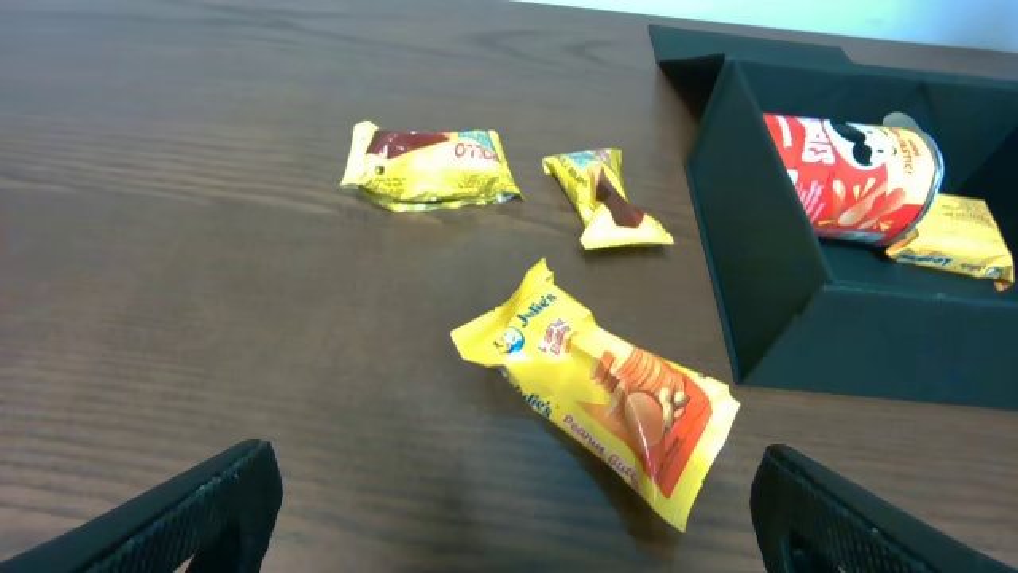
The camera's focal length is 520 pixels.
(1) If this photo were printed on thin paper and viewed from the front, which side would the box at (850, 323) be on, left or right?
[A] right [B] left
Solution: A
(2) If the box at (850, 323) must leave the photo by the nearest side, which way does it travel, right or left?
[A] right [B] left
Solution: A
